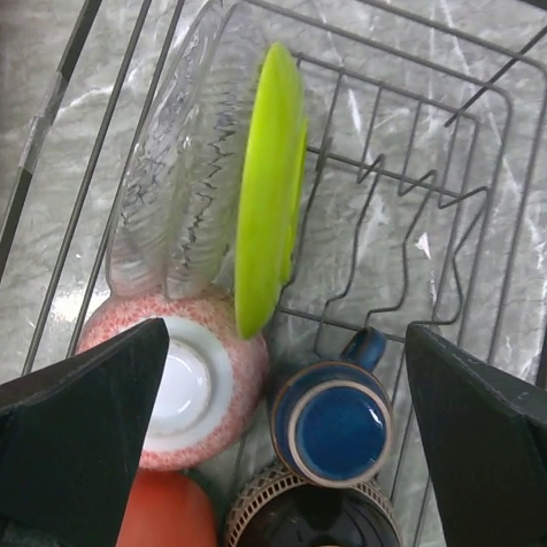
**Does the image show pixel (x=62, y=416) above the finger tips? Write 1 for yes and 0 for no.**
0.

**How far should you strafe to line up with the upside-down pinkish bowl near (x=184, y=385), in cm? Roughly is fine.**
Taken left-right from the claw, the upside-down pinkish bowl near (x=184, y=385) is located 5 centimeters left.

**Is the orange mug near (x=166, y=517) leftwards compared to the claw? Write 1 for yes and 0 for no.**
1

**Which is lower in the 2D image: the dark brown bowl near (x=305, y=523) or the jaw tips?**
The dark brown bowl near (x=305, y=523) is lower in the 2D image.

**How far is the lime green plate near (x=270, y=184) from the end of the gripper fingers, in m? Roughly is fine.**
The lime green plate near (x=270, y=184) is located 0.06 meters from the end effector's fingertips.

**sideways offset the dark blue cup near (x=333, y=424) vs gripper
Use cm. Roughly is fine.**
The left/right displacement of the dark blue cup near (x=333, y=424) relative to the tool tip is 2 centimeters right.

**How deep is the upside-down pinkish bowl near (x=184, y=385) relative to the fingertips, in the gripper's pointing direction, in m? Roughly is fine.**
The upside-down pinkish bowl near (x=184, y=385) lies ahead of the gripper tips, along the gripper axis, by 0.02 meters.

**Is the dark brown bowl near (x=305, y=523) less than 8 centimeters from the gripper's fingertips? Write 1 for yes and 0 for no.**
0

